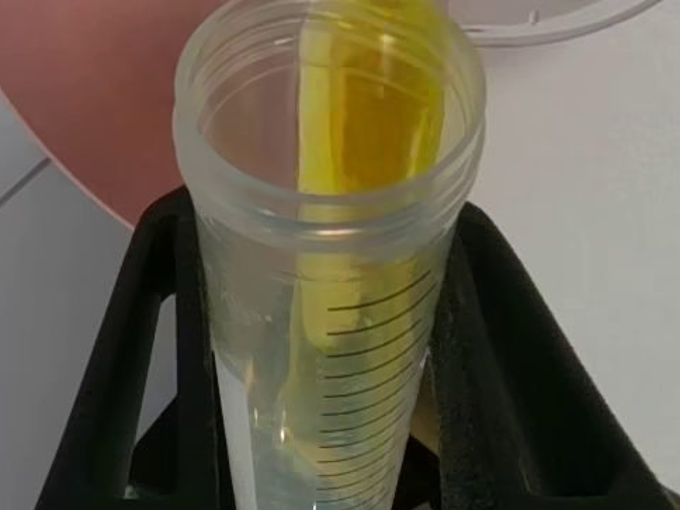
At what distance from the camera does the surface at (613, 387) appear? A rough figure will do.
35 centimetres, roughly.
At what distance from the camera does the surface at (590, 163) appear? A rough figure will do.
28 centimetres, roughly.
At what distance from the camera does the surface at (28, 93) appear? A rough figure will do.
28 centimetres, roughly.
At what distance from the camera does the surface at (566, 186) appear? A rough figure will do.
29 centimetres, roughly.
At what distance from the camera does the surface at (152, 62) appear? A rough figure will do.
29 centimetres, roughly.
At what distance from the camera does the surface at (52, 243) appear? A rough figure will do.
47 centimetres, roughly.
